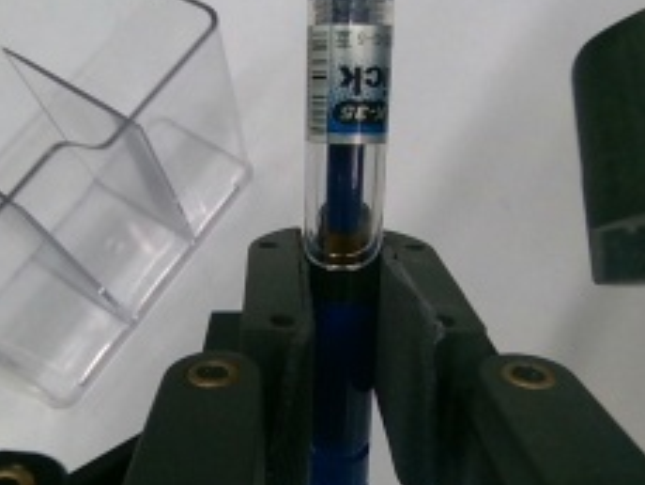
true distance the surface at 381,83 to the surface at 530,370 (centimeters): 4.8
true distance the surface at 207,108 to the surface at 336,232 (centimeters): 12.1
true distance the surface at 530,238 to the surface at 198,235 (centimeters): 13.3
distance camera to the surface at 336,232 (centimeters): 10.0
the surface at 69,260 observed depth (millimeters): 178
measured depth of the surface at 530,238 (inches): 9.7
